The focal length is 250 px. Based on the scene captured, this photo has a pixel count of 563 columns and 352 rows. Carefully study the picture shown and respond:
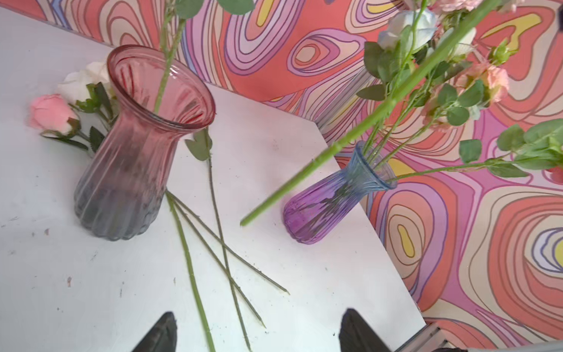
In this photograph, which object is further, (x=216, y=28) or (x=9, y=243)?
(x=216, y=28)

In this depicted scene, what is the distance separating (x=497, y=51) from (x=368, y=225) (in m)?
0.50

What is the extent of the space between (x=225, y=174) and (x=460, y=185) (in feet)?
2.09

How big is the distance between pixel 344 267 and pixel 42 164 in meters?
0.60

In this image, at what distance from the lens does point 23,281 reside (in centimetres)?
23.8

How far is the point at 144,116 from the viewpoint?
195 millimetres

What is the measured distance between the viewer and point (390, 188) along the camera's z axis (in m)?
0.45

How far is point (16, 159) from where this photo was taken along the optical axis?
11.53 inches

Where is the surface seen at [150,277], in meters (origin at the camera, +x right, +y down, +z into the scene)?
(-0.178, 0.129, 0.322)

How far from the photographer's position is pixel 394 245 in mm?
840

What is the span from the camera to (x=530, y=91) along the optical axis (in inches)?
26.26

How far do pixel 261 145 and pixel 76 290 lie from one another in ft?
1.64

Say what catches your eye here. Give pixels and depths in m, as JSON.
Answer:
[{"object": "white bloom", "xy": [80, 82], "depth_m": 0.372}, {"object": "pink bud", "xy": [50, 114], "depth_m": 0.319}]

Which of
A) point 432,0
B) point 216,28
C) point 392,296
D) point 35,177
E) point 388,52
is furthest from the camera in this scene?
point 392,296

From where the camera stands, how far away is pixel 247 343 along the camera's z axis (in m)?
0.36

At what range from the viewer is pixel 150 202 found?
0.29 metres

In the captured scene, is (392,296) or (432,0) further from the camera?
(392,296)

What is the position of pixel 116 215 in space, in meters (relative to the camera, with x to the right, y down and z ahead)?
(-0.195, 0.044, 0.278)
